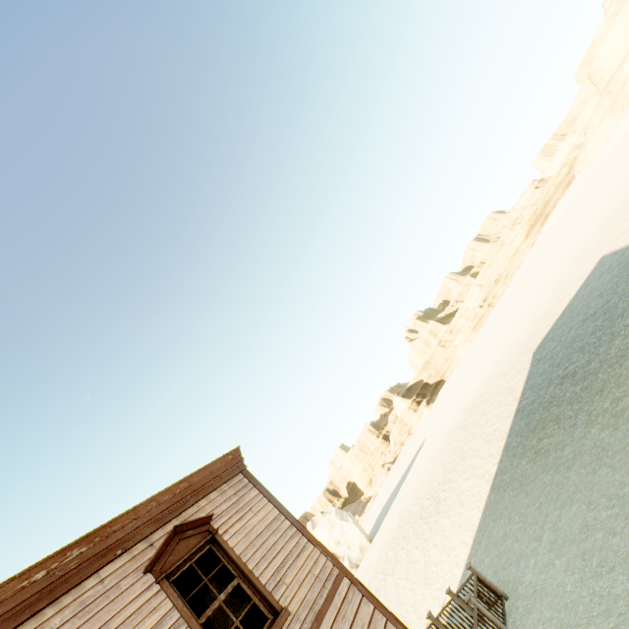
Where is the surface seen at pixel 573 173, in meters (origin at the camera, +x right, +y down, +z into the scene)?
(60.83, -33.13, 73.88)

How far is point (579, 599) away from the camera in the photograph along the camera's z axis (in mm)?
5902

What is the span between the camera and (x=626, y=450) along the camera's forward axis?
23.1ft

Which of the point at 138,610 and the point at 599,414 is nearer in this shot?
the point at 138,610

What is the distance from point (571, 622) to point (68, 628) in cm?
818

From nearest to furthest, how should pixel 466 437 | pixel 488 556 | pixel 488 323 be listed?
pixel 488 556 < pixel 466 437 < pixel 488 323

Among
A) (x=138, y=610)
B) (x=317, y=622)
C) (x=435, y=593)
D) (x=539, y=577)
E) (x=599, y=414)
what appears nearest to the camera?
(x=138, y=610)

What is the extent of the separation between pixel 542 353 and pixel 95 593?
20888mm

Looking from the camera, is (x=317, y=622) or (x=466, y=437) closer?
(x=317, y=622)

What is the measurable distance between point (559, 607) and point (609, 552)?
1.53 meters

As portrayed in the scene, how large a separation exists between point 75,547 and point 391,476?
6900 centimetres

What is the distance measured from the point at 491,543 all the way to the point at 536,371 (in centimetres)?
1004

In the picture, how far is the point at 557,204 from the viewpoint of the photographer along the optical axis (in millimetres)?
72375

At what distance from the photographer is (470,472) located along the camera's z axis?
17047mm

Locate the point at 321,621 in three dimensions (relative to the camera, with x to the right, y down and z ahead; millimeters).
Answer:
(125, 5199, 5324)

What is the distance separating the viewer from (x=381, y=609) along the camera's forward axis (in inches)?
235

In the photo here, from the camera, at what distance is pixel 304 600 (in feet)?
18.1

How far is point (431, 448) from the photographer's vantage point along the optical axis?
36.4m

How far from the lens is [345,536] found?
37500 millimetres

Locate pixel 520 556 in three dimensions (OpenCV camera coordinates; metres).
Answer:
(5.48, 6.45, 8.38)

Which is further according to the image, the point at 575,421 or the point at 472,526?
the point at 472,526

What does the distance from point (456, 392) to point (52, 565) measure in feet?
167

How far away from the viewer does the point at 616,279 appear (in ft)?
45.4
